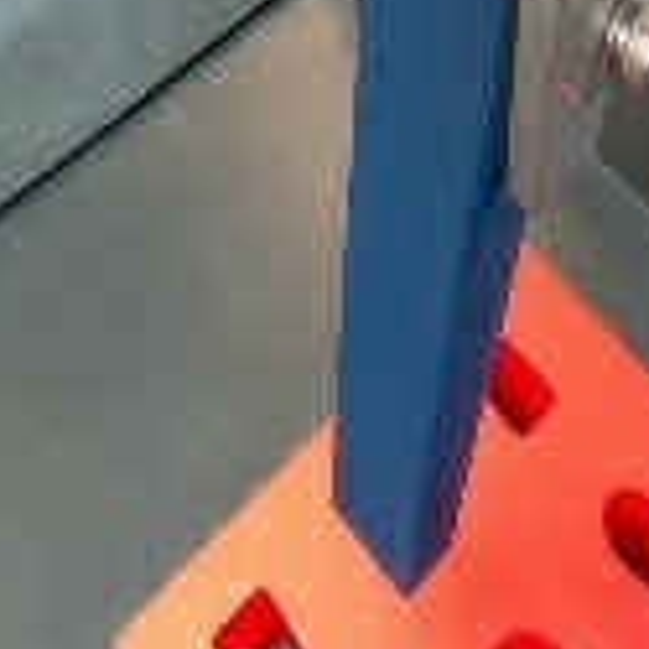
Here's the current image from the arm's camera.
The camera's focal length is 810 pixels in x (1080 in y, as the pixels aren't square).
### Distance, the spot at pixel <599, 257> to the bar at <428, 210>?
Approximately 32.7 centimetres

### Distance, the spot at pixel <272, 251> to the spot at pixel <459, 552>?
Approximately 19.5 centimetres

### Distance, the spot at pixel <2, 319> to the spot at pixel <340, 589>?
Approximately 25.4 centimetres

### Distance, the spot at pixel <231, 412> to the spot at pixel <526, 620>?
Approximately 18.2 centimetres

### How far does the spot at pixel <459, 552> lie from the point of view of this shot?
Approximately 33.5 centimetres

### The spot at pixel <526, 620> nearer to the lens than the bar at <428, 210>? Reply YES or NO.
NO

